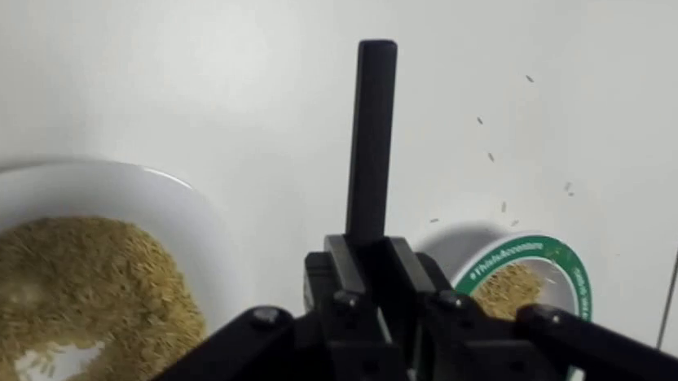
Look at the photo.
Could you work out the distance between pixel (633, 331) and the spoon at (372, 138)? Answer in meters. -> 0.533
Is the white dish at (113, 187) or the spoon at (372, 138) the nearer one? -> spoon
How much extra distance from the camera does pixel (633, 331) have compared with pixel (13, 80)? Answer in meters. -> 0.317
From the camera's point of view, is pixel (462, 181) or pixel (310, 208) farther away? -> pixel (462, 181)
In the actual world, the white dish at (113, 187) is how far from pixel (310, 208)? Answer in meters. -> 0.127
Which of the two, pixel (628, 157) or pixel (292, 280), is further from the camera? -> pixel (628, 157)
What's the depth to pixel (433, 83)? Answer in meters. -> 0.415
